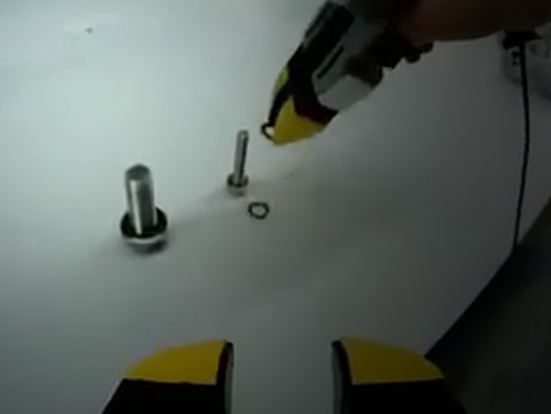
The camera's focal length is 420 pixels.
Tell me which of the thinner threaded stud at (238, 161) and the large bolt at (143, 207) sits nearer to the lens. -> large bolt
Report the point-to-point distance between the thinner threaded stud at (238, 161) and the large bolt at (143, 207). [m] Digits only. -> 0.094
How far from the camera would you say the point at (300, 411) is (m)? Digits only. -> 0.239
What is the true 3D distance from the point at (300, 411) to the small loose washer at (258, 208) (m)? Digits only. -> 0.170
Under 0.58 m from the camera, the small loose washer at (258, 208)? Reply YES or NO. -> YES
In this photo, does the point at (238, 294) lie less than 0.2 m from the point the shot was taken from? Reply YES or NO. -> NO
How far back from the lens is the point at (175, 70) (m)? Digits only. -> 0.486
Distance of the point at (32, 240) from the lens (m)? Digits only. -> 0.289
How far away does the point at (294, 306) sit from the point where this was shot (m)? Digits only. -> 0.291
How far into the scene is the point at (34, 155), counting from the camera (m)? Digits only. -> 0.351
